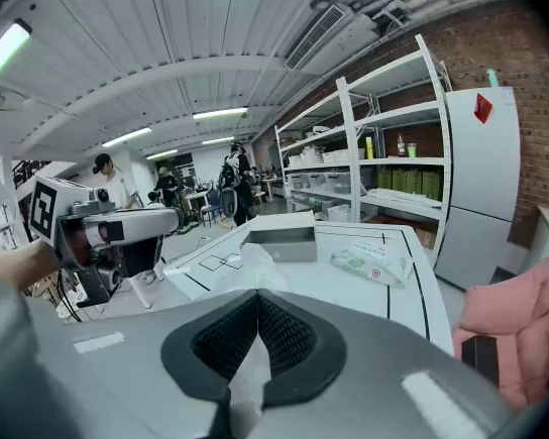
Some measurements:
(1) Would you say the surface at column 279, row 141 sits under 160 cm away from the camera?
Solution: No
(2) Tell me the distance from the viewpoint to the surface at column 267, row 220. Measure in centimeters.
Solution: 63.5
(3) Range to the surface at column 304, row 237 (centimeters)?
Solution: 56.0
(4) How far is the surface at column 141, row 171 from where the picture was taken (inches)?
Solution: 169.6
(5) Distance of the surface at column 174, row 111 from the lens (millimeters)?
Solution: 2644
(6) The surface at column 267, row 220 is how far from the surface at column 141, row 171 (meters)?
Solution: 6.369
